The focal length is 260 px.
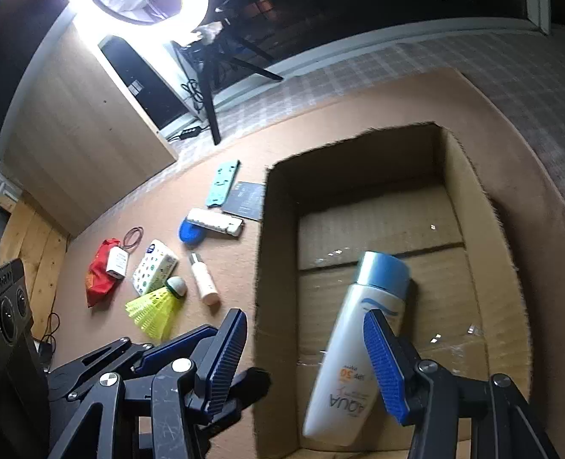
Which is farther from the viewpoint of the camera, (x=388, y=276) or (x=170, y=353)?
(x=388, y=276)

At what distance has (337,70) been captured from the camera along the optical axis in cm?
45.1

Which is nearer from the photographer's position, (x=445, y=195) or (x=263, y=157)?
(x=445, y=195)

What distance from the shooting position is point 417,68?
1.179 feet

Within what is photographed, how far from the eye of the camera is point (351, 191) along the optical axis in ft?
0.881

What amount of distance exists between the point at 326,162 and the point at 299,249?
0.090 metres

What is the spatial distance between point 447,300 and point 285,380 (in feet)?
0.484

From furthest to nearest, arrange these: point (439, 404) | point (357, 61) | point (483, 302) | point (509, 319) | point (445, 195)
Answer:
point (357, 61), point (445, 195), point (483, 302), point (509, 319), point (439, 404)

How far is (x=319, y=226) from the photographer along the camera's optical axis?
266mm

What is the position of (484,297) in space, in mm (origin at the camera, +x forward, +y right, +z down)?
(149, 152, 50)

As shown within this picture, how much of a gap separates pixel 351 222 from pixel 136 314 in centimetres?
27.2

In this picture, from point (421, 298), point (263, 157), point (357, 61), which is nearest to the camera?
point (421, 298)

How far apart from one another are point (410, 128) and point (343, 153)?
0.218 feet

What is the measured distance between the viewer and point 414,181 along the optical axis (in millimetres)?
239

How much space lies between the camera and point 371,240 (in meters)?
0.233

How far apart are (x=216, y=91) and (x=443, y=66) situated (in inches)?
19.31

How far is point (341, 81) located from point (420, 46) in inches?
8.60

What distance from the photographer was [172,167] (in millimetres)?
527

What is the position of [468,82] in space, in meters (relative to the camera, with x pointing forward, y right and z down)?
(0.285, 0.283, -0.239)

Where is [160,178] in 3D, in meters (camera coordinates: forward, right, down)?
(0.531, -0.272, -0.115)

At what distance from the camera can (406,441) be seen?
13.5 cm

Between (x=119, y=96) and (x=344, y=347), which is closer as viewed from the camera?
(x=344, y=347)

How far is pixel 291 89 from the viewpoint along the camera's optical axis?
0.476 meters
